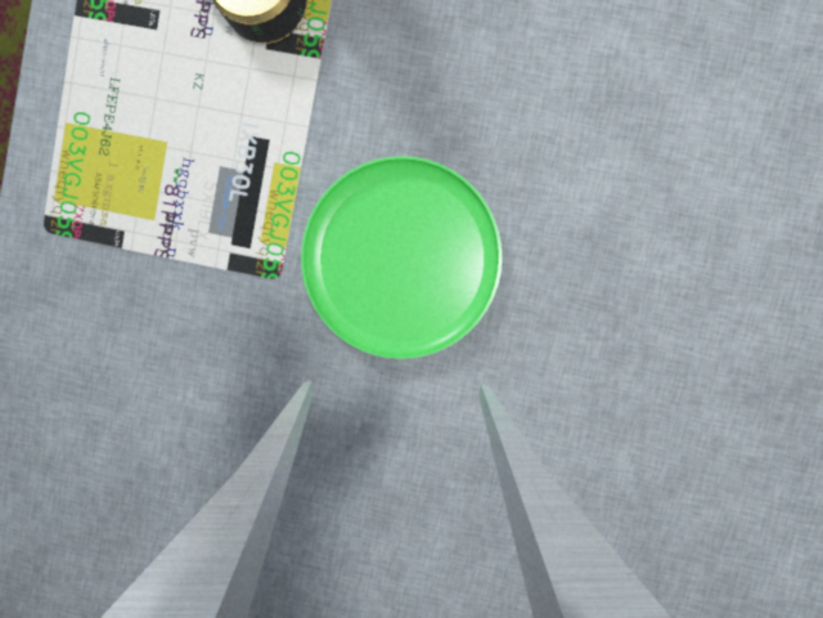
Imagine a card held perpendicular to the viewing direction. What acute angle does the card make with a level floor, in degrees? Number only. 4
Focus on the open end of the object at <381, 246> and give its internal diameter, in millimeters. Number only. 186
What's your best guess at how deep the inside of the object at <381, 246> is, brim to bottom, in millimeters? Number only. 12
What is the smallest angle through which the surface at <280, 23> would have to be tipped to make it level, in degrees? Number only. 90
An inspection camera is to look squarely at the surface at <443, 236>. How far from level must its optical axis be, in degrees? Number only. 90
